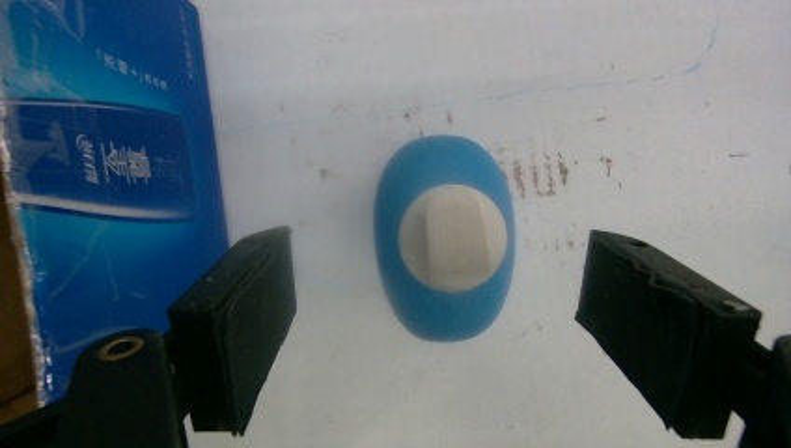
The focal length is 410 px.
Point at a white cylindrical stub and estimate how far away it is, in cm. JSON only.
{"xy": [452, 232], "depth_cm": 11.2}
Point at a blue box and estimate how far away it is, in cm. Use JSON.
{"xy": [111, 178], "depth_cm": 19.2}
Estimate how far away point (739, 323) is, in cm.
6.2
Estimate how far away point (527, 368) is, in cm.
32.0
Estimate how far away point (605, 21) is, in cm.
29.4
